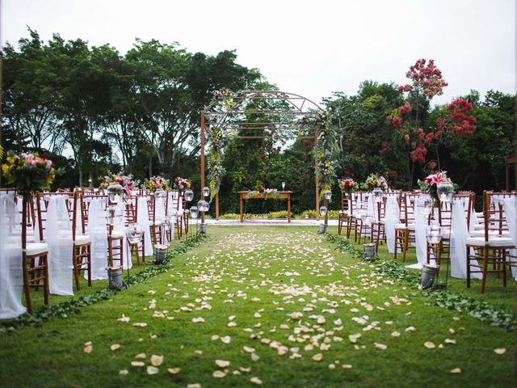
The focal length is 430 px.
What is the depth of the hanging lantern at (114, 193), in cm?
495.7
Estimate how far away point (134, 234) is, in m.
5.11
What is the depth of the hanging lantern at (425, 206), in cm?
548.4
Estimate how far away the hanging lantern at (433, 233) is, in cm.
497.3
